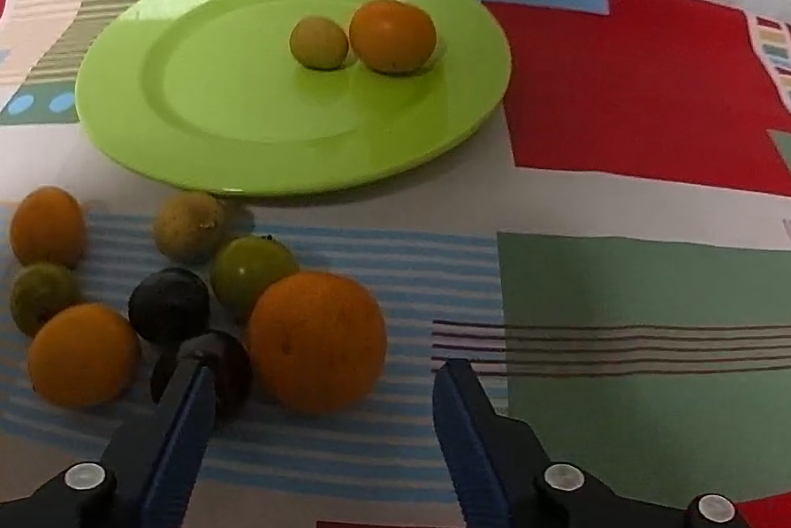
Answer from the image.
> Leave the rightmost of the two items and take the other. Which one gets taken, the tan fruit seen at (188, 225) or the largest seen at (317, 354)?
the tan fruit
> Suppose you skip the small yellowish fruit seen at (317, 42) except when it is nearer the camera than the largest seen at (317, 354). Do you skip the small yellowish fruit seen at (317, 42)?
yes
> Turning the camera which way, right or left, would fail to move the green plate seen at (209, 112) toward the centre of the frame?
right
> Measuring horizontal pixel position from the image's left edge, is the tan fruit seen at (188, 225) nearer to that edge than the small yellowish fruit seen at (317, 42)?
yes
